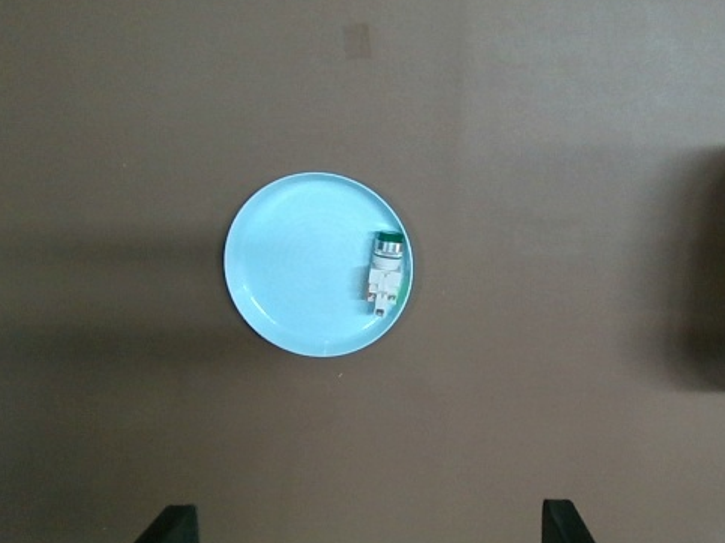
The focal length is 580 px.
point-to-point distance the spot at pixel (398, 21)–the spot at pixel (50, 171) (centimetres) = 36.6
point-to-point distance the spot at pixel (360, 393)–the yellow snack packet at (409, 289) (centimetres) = not visible
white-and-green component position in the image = (385, 272)
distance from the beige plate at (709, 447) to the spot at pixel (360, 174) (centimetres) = not visible
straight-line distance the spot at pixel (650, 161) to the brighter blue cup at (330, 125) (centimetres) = not found
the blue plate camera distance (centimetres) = 59.3
